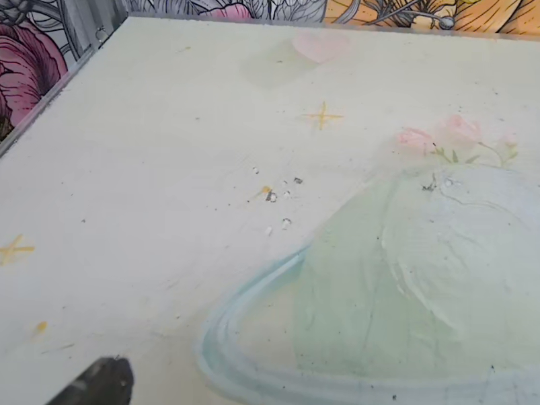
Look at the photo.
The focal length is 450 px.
Q1. Which one is more in the foreground, the spot at pixel (143, 171) or the spot at pixel (241, 278)?
(A) the spot at pixel (241, 278) (B) the spot at pixel (143, 171)
A1. (A)

Q2. Compute the depth of the spot at pixel (223, 231) in camera coordinates.
(A) 26.6 cm (B) 48.7 cm
A2. (A)

Q3. what is distance of the spot at pixel (188, 334) to the camera
(A) 12.8 cm (B) 23.1 cm (C) 7.1 cm (D) 41.5 cm
A3. (B)

